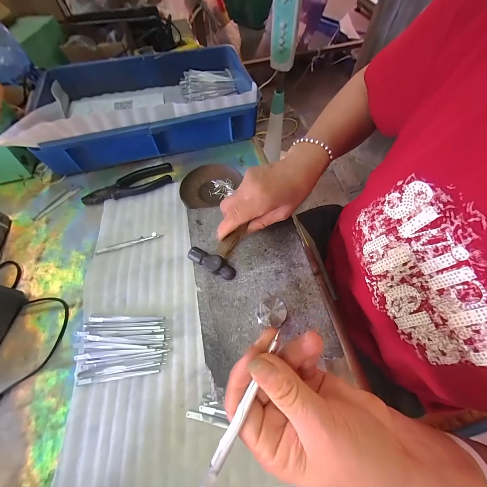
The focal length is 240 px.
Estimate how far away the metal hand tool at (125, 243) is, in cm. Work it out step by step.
Edges: (94, 253), (160, 234)
Physical size parallel to the image plane ≈ 11.2 cm
Apparent size = sqrt((160 - 94)^2 + (253 - 234)^2) = 69 px
Distance from the camera = focal length * physical size / apparent size = 240 * 11.2 / 69 = 39.0 cm
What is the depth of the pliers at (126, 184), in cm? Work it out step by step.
Edges: (81, 200), (172, 170)
Physical size parallel to the image plane ≈ 17.9 cm
Apparent size = sqrt((172 - 81)^2 + (200 - 170)^2) = 96 px
Distance from the camera = focal length * physical size / apparent size = 240 * 17.9 / 96 = 44.8 cm
